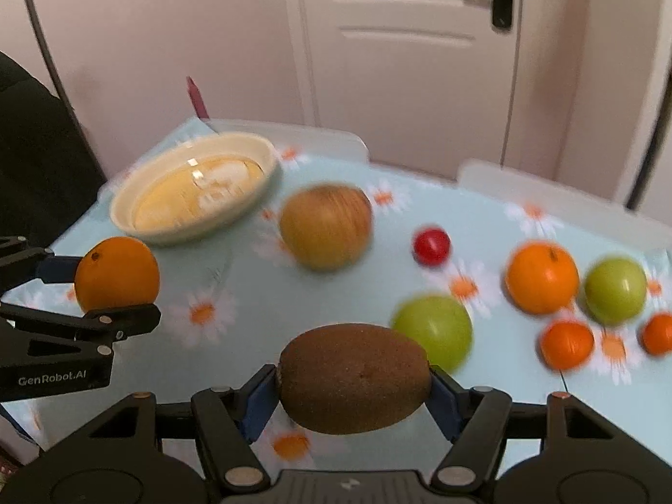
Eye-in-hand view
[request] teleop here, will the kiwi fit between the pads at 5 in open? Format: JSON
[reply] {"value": true}
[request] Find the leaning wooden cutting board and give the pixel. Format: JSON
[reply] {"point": null}
